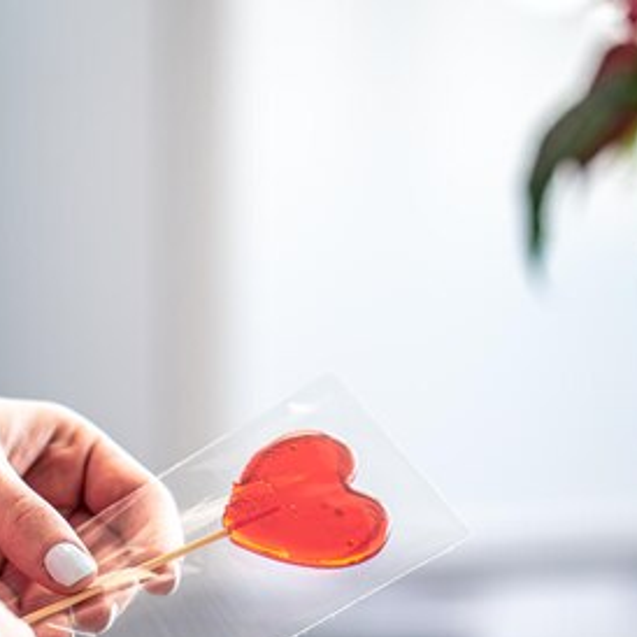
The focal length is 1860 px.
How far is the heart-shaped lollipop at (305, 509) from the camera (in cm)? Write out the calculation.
Edge pixels: (222, 517), (389, 517)
Actual span ≈ 8.3 cm
Apparent span = 389 - 222 = 167 px
Depth = focal length · actual span / apparent span = 1860 · 8.3 / 167 = 92.4 cm
